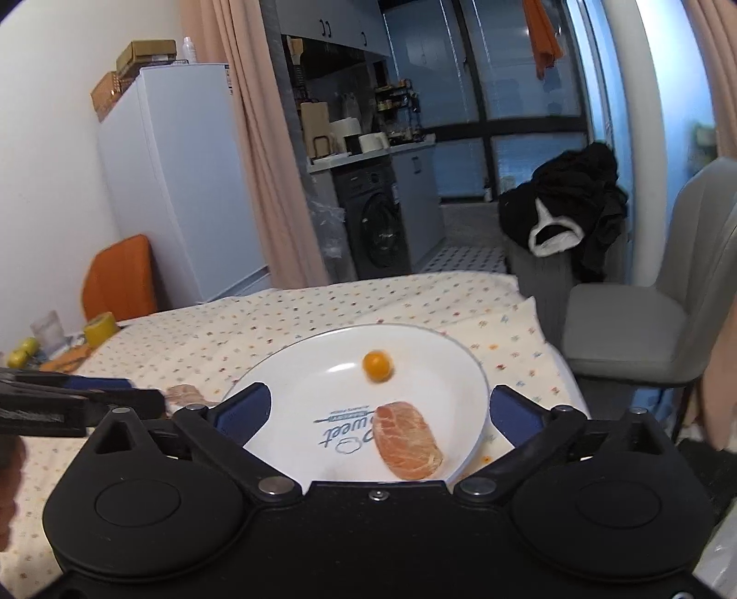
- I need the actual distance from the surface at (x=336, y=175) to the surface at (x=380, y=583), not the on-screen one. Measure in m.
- It comes to 1.711 meters.
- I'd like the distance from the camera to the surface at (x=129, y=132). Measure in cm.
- Looks like 85.6 centimeters.
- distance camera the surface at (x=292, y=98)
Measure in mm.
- 1377 millimeters or so.
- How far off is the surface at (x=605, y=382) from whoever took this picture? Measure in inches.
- 26.9 inches from the camera.
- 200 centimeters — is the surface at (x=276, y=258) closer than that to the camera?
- Yes.
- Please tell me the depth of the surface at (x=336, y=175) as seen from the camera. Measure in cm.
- Maybe 159.5 centimeters.
